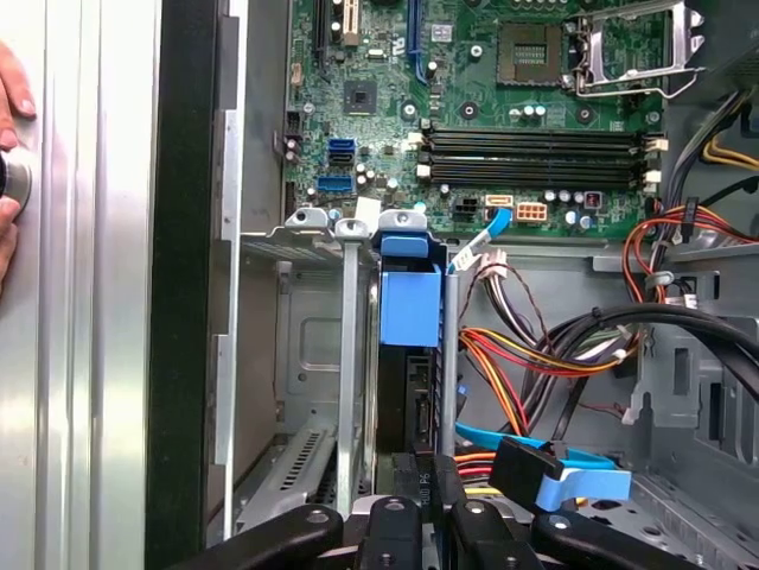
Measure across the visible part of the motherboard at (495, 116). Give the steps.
Real size: about 24.3 cm
Edges: (287, 112), (660, 120)
Size in pixels = sqrt((660 - 287)^2 + (120 - 112)^2) = 373 px
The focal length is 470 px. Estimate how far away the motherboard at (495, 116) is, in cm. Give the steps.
Depth = focal length * real size / size in pixels = 470 * 24.3 / 373 = 30.6 cm
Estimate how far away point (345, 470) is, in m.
0.172
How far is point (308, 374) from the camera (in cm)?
32.4
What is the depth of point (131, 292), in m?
0.334
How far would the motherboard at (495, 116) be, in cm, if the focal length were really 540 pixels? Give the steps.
Depth = focal length * real size / size in pixels = 540 * 24.3 / 373 = 35.2 cm
